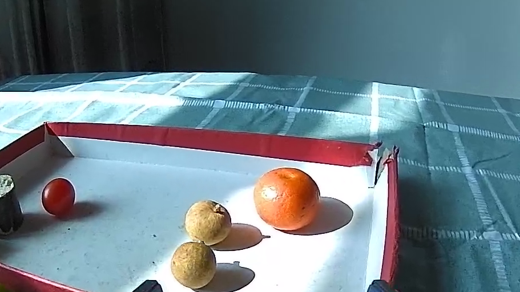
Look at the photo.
the brown round fruit at pixel [192, 259] to the red tomato at pixel [59, 195] straight line: 131 millimeters
the brown round fruit at pixel [192, 259] real width: 24 millimeters
lens-to-brown round fruit at pixel [192, 259] distance: 223 millimeters
viewer distance to the red tomato: 284 millimeters
